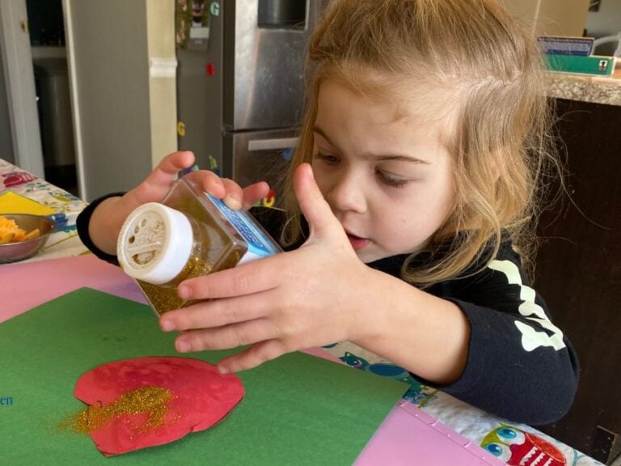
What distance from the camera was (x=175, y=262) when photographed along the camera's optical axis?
1.21ft

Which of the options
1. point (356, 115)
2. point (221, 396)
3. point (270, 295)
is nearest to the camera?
point (270, 295)

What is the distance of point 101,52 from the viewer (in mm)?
2336

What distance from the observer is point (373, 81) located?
57 cm

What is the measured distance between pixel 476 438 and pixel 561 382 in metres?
0.12

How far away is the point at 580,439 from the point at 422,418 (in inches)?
41.4

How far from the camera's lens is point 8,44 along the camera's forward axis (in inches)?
90.7

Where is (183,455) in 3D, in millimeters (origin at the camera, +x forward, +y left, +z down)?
(403, 93, 163)

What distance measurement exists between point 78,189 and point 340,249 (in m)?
2.74

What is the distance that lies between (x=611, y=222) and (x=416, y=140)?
2.76 ft

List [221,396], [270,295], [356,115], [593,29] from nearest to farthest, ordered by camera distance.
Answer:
1. [270,295]
2. [221,396]
3. [356,115]
4. [593,29]

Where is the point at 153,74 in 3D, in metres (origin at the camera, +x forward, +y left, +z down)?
(2.10, 0.60, -0.61)

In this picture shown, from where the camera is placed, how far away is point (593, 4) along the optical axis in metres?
3.50

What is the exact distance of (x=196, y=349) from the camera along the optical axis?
1.35 ft

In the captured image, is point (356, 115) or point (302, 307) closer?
point (302, 307)

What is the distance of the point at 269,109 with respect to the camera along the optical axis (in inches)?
79.6

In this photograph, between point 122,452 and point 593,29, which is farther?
point 593,29

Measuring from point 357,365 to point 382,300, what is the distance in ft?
0.48

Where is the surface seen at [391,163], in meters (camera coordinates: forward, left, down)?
(0.55, -0.08, -0.07)

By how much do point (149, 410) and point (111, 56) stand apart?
2.15 meters

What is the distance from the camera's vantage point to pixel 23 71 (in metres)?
2.37

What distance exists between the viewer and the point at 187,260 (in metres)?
0.38

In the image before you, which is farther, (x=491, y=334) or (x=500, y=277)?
(x=500, y=277)
